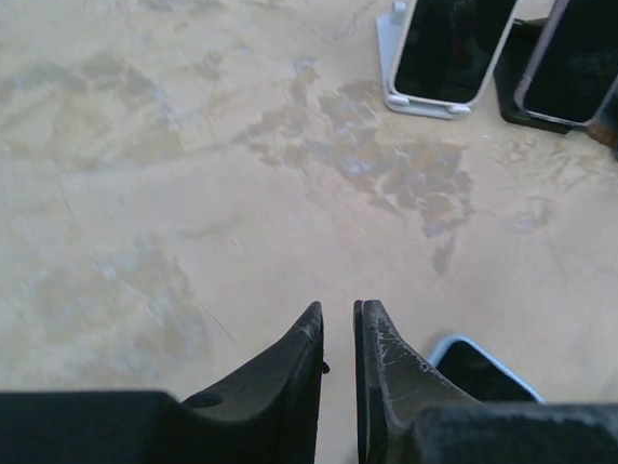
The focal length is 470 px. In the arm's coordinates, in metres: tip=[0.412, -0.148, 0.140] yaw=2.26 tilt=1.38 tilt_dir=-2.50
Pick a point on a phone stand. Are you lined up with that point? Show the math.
Phone stand: at (438, 109)
Going straight down, the gripper lands at: (298, 395)
Offset right in the picture ≈ 0.090 m
Offset up in the picture ≈ 0.221 m
Picture right, in the arm's axes = (cos(yaw), sin(yaw)) = (cos(2.26), sin(2.26)) = (-0.636, 0.772)
Picture up, in the arm's axes = (-sin(yaw), cos(yaw)) = (-0.772, -0.636)
Move = offset right × picture right + offset up × picture up = 0.090 × (-0.636, 0.772) + 0.221 × (-0.772, -0.636) = (-0.228, -0.071) m
New position = tip + move = (0.412, -0.148) + (-0.228, -0.071) = (0.184, -0.219) m
Distance to move = √((-0.228)² + (-0.071)²) = 0.239 m
Lined up (within 0.02 m)? 0.239 ≥ 0.02, so no
